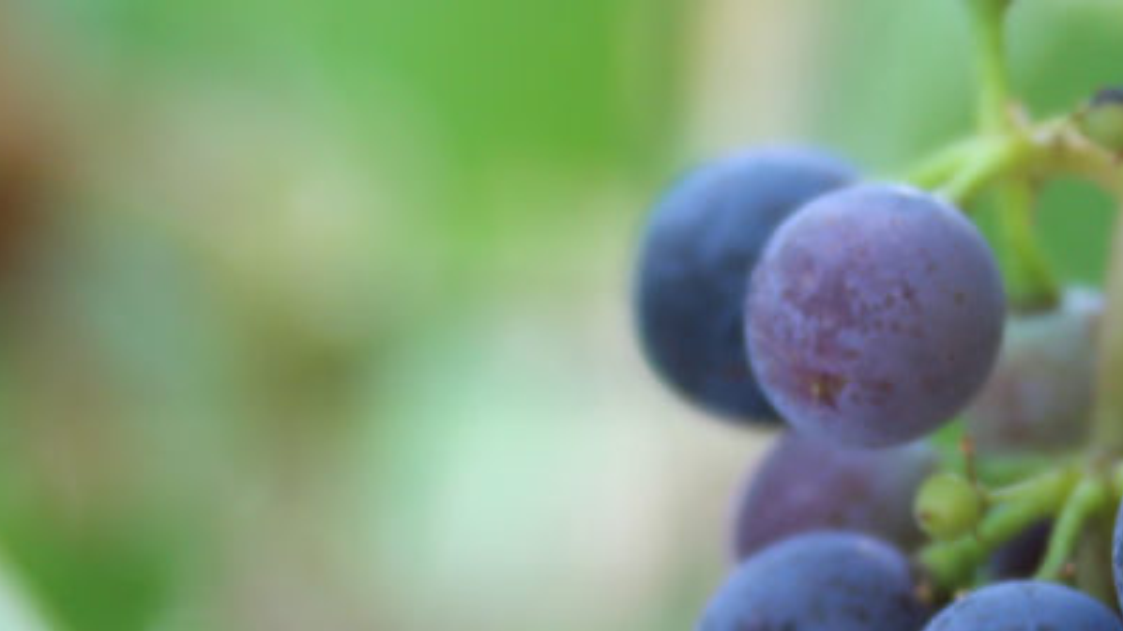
distance camera the reddish purple grape at x=873, y=316
I need it in centimeters. Reply in plain English.
Answer:
The image puts the reddish purple grape at x=873, y=316 at a depth of 16.9 cm.
Does a 3 cm opening suffice to grasp the reddish purple grape at x=873, y=316 across its width?
Answer:
yep
